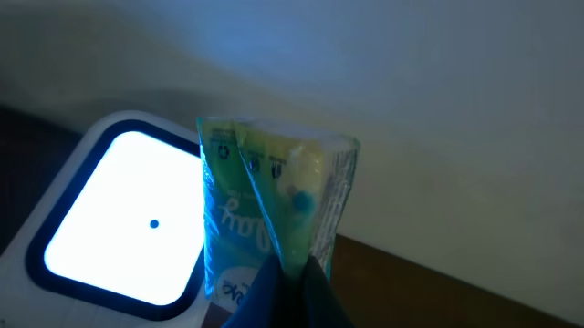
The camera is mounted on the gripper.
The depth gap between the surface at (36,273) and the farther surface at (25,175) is eight centimetres.
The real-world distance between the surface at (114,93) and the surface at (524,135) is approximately twenty-seven centimetres.
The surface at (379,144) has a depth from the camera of twenty-one centimetres.
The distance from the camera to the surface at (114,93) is twenty-one centimetres.
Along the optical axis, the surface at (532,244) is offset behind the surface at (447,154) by six centimetres.
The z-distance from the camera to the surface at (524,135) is eighteen centimetres.
